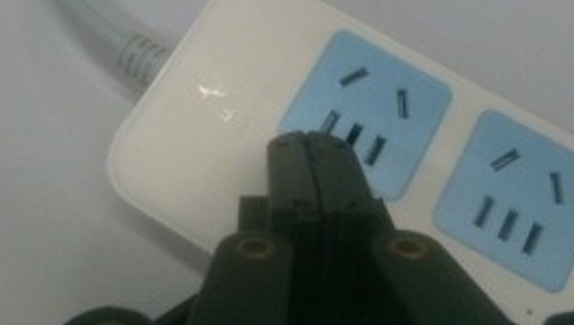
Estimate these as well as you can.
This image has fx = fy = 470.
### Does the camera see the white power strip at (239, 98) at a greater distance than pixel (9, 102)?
no

